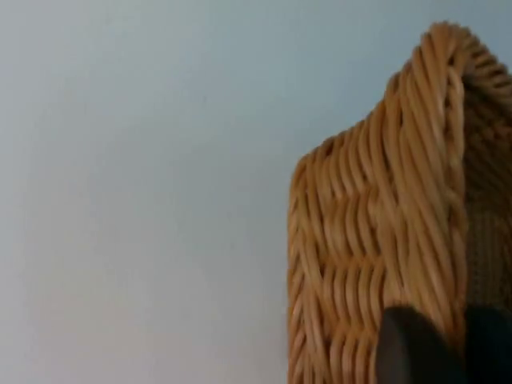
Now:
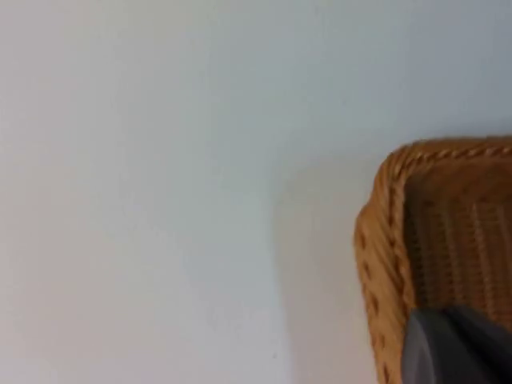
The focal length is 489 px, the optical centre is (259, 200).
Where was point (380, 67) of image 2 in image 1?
[242, 54]
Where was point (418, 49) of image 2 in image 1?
[284, 41]
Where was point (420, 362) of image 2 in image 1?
on the gripper
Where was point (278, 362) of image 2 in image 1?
out of view
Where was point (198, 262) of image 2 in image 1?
out of view
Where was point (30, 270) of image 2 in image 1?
out of view
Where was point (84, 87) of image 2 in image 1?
out of view
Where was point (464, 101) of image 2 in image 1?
[334, 104]
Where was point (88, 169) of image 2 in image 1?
out of view
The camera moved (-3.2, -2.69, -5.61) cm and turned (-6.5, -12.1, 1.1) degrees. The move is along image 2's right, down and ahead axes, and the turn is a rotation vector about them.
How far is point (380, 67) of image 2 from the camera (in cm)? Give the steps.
In image 1: (242, 54)
Lens distortion: small
With the camera's turn undone = (242, 54) rotated by (6.5, 12.1, -1.1) degrees = (344, -12)
Disparity in y = -12 − 67 = -79 px
Pixels from centre = -12 − 200 = -212 px
Depth = (focal length × move down − pixels from centre × move ahead) / disparity = (489 × (-2.69) − (-212) × (-5.61)) / (-79) = (-1315.41 − 1189.32) / (-79) = -2504.73 / (-79) = 31.7 cm
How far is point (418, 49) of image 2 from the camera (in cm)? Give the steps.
In image 1: (284, 41)
Lens distortion: small
With the camera's turn undone = (284, 41) rotated by (6.5, 12.1, -1.1) degrees = (390, -31)
Disparity in y = -31 − 49 = -80 px
Pixels from centre = -31 − 200 = -231 px
Depth = (focal length × move down − pixels from centre × move ahead) / disparity = (489 × (-2.69) − (-231) × (-5.61)) / (-80) = (-1315.41 − 1295.91) / (-80) = -2611.32 / (-80) = 32.6 cm
